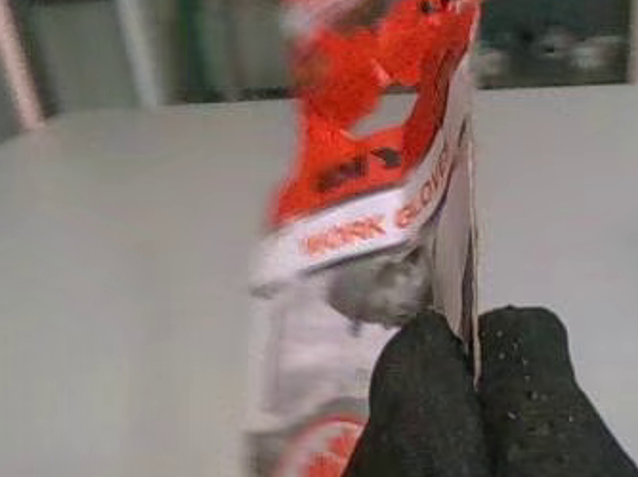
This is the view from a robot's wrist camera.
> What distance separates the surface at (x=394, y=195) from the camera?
13.1 centimeters
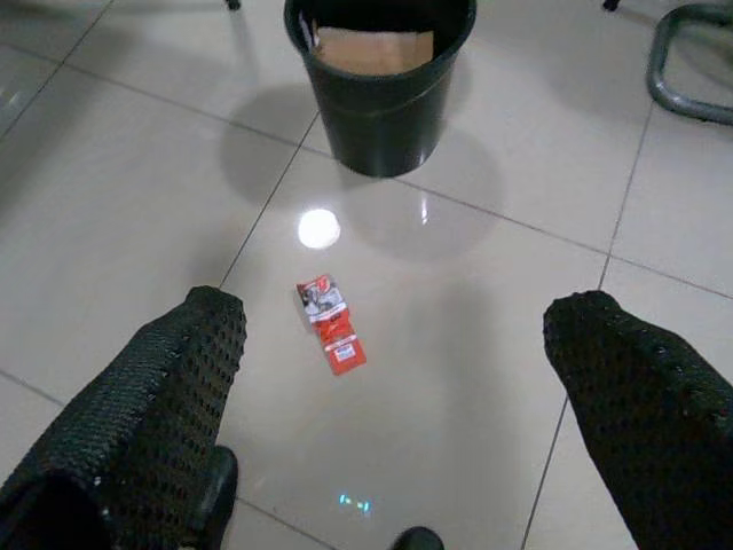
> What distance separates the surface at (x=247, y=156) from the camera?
86.9 centimeters
